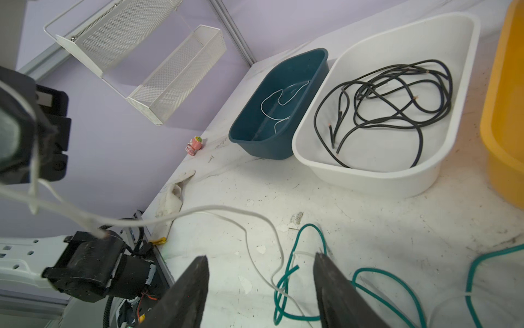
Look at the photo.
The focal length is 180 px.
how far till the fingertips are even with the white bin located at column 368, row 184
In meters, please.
Approx. 0.098 m.
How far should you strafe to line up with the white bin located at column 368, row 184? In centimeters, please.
Right by 11.8 cm.
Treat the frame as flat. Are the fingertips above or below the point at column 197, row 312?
Above.
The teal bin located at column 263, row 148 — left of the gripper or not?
Nope.
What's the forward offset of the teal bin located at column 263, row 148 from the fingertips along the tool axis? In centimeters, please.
Approx. 23.2 cm.
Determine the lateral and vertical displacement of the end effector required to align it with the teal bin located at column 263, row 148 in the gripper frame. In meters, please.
Right by 0.012 m; down by 0.041 m.
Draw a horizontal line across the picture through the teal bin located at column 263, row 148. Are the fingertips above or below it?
Below.
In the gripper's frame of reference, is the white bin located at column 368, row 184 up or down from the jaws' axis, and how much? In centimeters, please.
Down by 2.3 cm.
